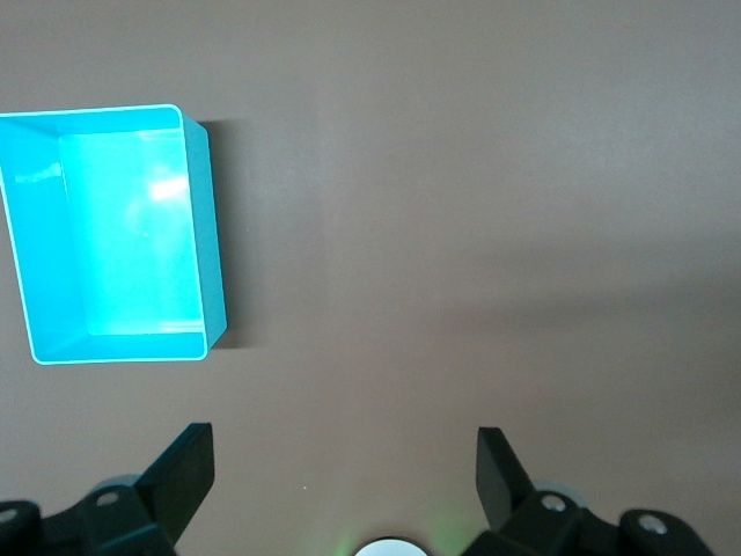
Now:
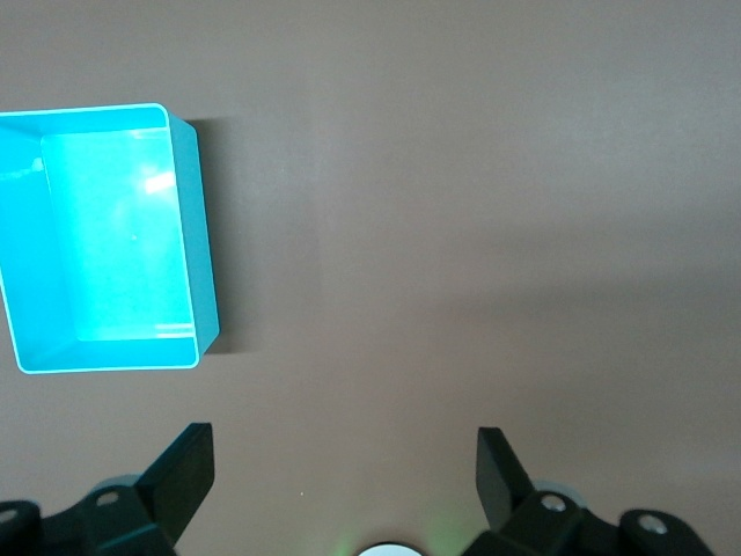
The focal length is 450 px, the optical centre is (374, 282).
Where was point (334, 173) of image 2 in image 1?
[339, 173]
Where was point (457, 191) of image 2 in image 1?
[459, 192]
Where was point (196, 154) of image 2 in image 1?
[207, 155]
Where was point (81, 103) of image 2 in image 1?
[98, 106]
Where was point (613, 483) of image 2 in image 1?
[612, 482]
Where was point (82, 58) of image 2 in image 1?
[101, 63]
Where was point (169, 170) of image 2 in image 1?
[182, 170]
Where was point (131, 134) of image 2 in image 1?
[146, 135]
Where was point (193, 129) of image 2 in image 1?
[205, 130]
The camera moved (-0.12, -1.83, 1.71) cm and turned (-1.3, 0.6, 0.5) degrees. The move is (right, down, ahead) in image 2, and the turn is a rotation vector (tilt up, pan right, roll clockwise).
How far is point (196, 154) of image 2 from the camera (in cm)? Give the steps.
Match in image 1: (207, 155)
Lens distortion: small
Corrected for the turn = (207, 155) rotated by (1.3, -0.6, -0.5) degrees = (199, 145)
Shift in y = 145 - 154 = -9 px, too small to triangulate
Depth by eye ≈ 60.4 cm
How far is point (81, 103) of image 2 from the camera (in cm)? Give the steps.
Match in image 1: (98, 106)
Lens distortion: small
Corrected for the turn = (98, 106) rotated by (1.3, -0.6, -0.5) degrees = (87, 95)
Shift in y = 95 - 103 = -8 px, too small to triangulate
Depth by eye ≈ 60.6 cm
